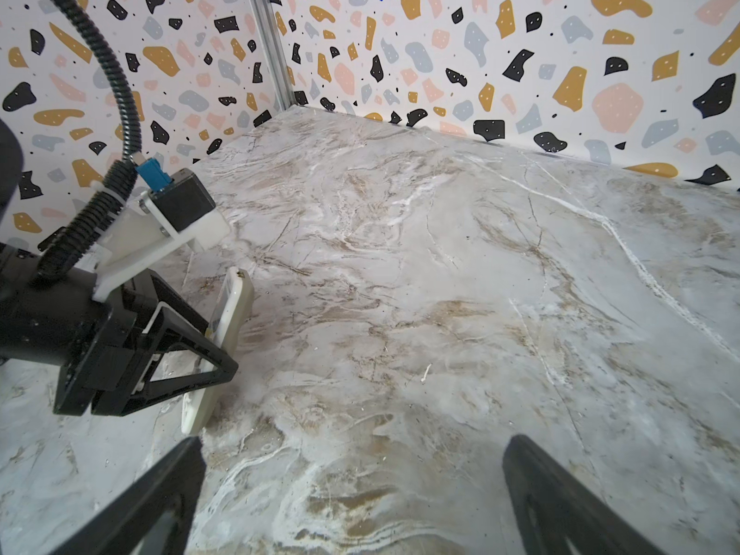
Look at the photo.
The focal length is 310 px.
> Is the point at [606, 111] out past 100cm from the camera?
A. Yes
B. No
B
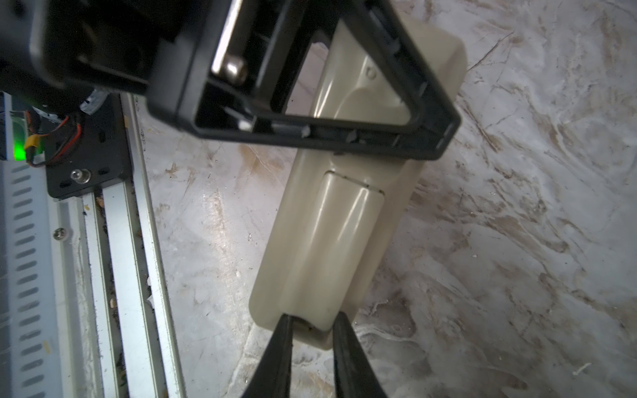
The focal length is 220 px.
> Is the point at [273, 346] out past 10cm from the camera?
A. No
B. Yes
A
